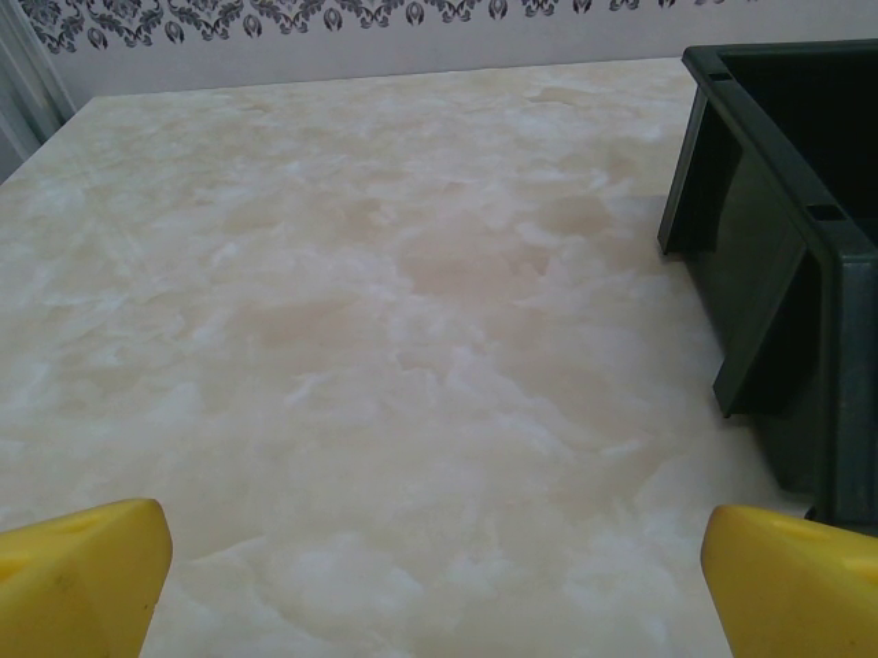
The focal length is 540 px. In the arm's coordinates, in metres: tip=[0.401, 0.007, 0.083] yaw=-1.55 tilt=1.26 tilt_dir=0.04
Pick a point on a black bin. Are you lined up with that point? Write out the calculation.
Black bin: at (782, 274)
Where the gripper would land if lowered straight down: (444, 652)
Gap right in the image: about 0.096 m
Gap up in the image: about 0.073 m
Image right, in the arm's axes = (cos(yaw), sin(yaw)) = (cos(-1.55), sin(-1.55)) = (0.021, -1.000)
Image up, in the arm's axes = (-sin(yaw), cos(yaw)) = (1.000, 0.021)
Move = gap right * image right + gap up * image up = 0.096 * (0.021, -1.000) + 0.073 * (1.000, 0.021) = (0.075, -0.094) m
Target = tip + move = (0.401, 0.007) + (0.075, -0.094) = (0.476, -0.087) m
Distance to move = sqrt(0.075^2 + (-0.094)^2) = 0.120 m
Lined up (within 0.02 m)? 0.120 >= 0.02, so no
